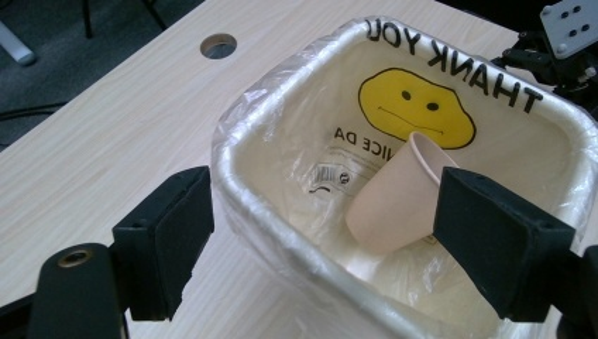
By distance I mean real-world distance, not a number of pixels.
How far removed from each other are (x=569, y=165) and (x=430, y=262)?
0.448ft

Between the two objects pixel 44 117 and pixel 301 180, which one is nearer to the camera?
pixel 301 180

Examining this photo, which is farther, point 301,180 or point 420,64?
point 301,180

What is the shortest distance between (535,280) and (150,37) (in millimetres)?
1619

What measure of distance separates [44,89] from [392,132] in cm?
153.5

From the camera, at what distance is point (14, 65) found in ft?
4.328

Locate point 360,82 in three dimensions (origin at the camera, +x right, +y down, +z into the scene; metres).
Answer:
(0.047, -0.067, 0.236)

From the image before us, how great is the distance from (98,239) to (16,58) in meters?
1.510

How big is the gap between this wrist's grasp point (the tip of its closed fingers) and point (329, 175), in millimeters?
180

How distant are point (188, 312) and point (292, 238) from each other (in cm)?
18.0

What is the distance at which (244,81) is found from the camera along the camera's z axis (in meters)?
0.381

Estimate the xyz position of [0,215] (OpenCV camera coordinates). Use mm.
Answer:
(-300, 46, 306)

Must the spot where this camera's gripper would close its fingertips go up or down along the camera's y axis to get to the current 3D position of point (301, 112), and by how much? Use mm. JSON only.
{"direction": "up", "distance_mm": 46}

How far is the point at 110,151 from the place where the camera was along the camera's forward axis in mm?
338

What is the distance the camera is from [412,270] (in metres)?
0.265

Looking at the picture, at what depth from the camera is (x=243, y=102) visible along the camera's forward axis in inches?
6.66

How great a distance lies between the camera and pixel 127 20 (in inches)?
56.48

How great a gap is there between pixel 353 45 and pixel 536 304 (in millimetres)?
178

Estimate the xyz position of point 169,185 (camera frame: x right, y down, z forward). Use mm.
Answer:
(-36, 4, 85)

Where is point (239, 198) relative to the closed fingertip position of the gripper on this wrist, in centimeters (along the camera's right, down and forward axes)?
(-3.8, 0.6, 3.2)

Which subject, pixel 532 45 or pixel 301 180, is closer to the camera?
pixel 301 180

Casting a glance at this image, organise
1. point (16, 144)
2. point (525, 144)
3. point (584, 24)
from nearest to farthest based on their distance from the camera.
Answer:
1. point (525, 144)
2. point (584, 24)
3. point (16, 144)

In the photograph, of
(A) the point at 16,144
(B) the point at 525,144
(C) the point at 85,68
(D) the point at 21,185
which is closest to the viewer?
(B) the point at 525,144

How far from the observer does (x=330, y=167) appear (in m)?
0.294

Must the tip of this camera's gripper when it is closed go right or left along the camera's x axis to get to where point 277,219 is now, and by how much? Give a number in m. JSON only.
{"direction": "left", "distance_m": 0.020}

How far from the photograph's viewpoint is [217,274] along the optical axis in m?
0.274

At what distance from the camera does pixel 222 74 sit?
0.388 metres
